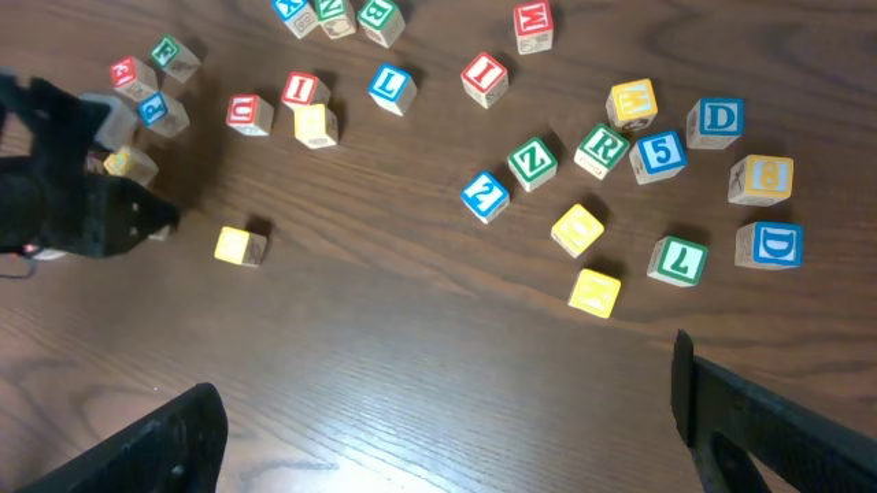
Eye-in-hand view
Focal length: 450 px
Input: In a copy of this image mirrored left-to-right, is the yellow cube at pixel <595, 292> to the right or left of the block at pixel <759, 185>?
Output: right
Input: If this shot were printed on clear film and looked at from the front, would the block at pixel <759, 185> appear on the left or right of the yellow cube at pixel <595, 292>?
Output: right
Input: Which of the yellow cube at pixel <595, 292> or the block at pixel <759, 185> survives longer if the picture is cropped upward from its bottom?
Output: the block
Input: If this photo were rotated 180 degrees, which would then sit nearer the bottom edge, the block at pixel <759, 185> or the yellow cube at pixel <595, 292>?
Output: the block
